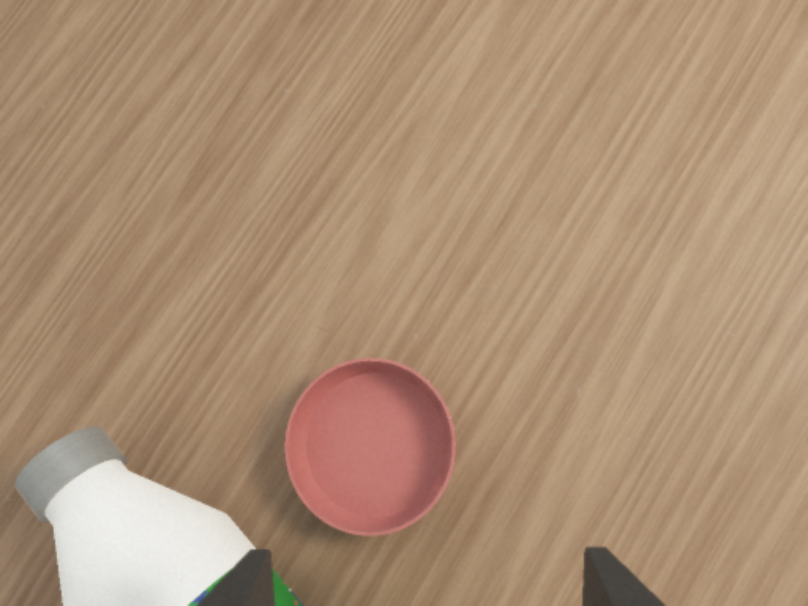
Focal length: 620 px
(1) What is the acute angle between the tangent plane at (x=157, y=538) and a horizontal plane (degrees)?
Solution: 48
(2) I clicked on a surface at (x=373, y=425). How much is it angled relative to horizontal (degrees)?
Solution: 0
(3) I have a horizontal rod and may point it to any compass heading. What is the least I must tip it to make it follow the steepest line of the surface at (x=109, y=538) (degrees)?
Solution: 32
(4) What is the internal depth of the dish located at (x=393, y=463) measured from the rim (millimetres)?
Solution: 11
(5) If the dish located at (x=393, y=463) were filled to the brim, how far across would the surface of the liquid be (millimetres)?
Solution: 55
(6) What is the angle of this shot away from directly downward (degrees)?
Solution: 13
